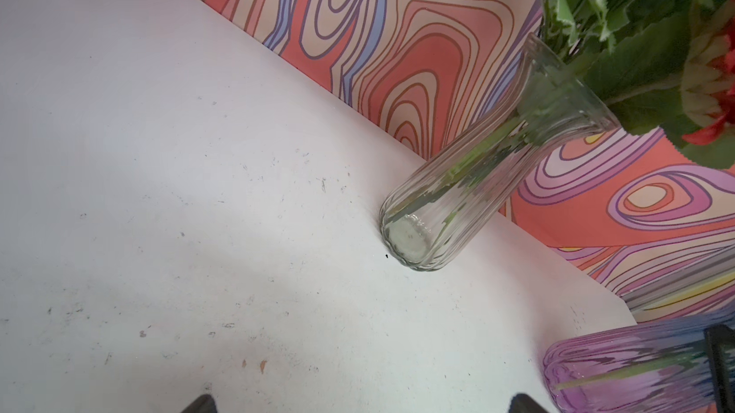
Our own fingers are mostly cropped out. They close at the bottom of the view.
Q: hmm, the purple vase near <617, 382>... left of my hand or right?
[A] right [B] left
A: A
Q: The purple vase near <617, 382>: still ahead of the fingertips after they advance 7.8 centimeters in the direction they face?
[A] Yes [B] No
A: A
